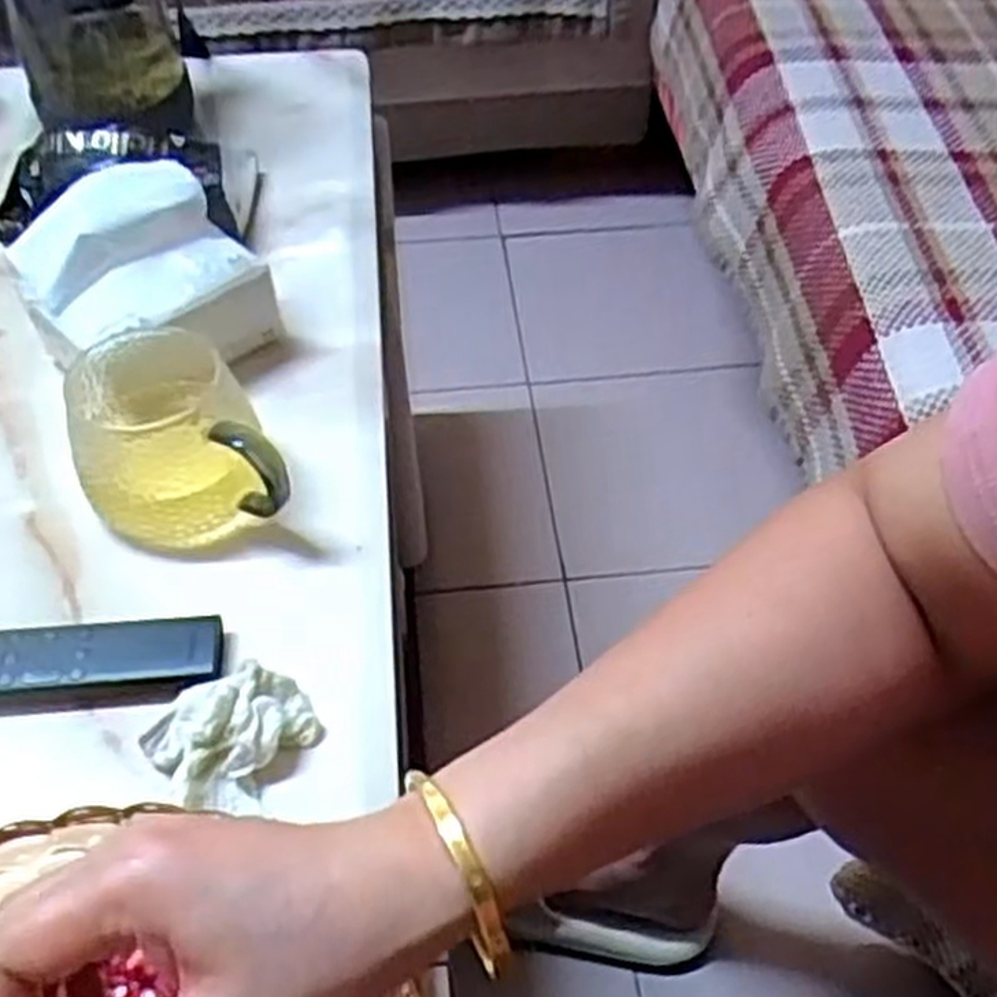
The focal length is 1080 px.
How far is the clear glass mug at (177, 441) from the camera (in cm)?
57.0
